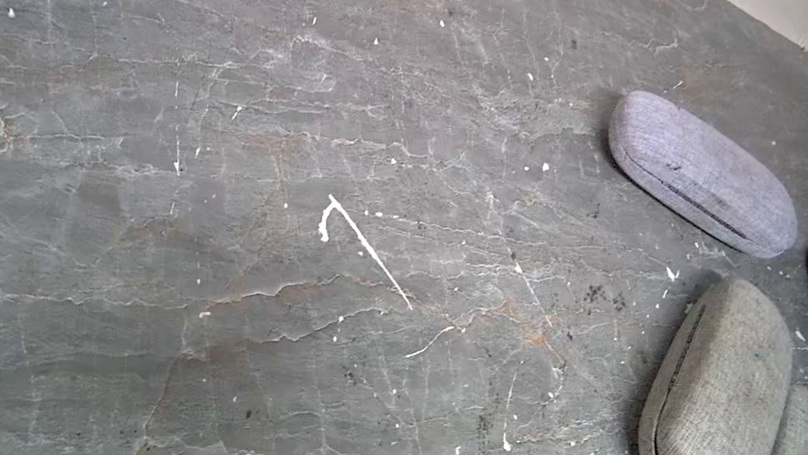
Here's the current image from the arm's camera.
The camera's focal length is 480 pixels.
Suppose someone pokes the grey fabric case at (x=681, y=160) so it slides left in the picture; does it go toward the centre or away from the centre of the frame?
toward the centre
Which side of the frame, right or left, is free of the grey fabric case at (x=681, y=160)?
left
